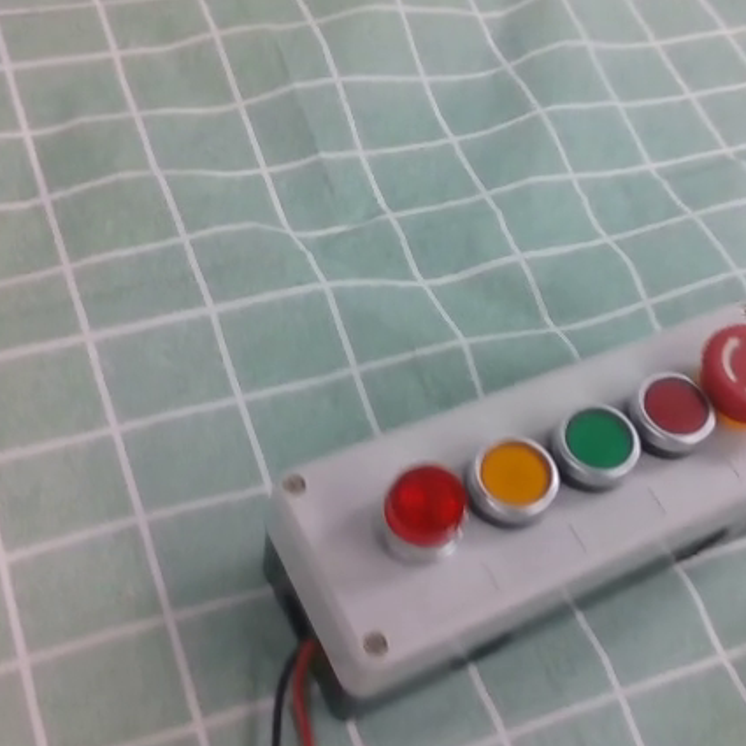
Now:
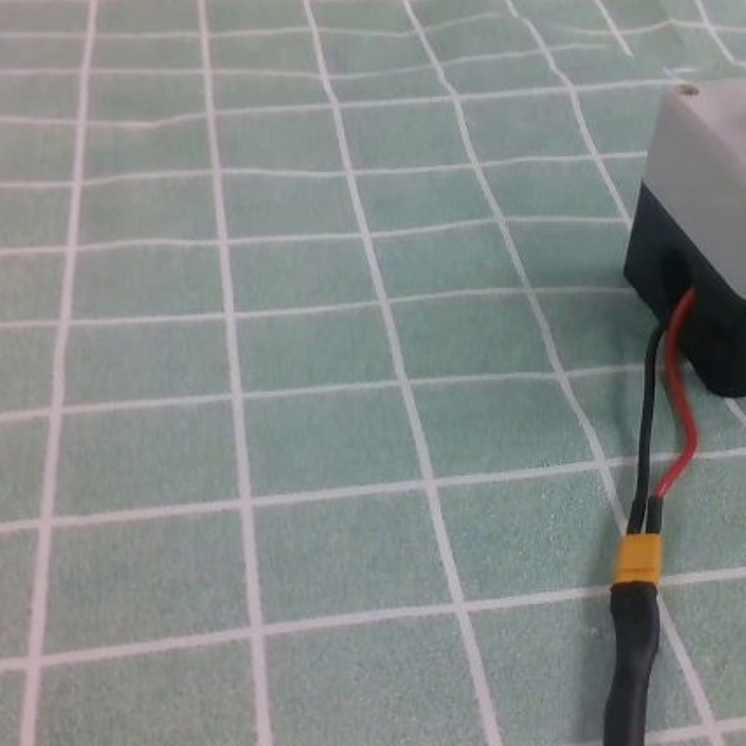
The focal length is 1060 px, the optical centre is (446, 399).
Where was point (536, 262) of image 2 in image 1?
[177, 571]
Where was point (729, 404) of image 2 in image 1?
[349, 729]
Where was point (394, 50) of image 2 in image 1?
[19, 240]
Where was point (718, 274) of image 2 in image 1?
[329, 658]
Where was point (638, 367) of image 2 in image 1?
[270, 703]
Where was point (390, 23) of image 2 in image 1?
[12, 185]
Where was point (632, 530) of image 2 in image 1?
out of view
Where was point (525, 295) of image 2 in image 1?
[165, 625]
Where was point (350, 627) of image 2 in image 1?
out of view
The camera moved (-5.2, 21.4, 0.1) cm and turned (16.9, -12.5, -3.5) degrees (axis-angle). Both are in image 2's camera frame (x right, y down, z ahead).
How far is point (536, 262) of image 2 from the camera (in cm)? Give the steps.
In image 1: (177, 571)
Lens distortion: small
Corrected for the turn = (177, 571) rotated by (-16.9, 12.5, 3.5) degrees = (381, 896)
Disparity in y = 896 - 262 = 634 px
Pixels from centre = 896 - 399 = 497 px
Depth = (focal length · move down - pixels from centre · move ahead) / disparity = (1060 · 21.4 - 497 · 0.1) / 634 = (22684 - 49.7) / 634 = 22634.3 / 634 = 35.7 cm
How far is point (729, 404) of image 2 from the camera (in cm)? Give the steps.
In image 1: (349, 729)
Lens distortion: small
Corrected for the turn = (349, 729) rotated by (-16.9, 12.5, 3.5) degrees = (552, 1121)
Disparity in y = 1121 - 404 = 717 px
Pixels from centre = 1121 - 399 = 722 px
Depth = (focal length · move down - pixels from centre · move ahead) / disparity = (1060 · 21.4 - 722 · 0.1) / 717 = (22684 - 72.2) / 717 = 22611.8 / 717 = 31.5 cm
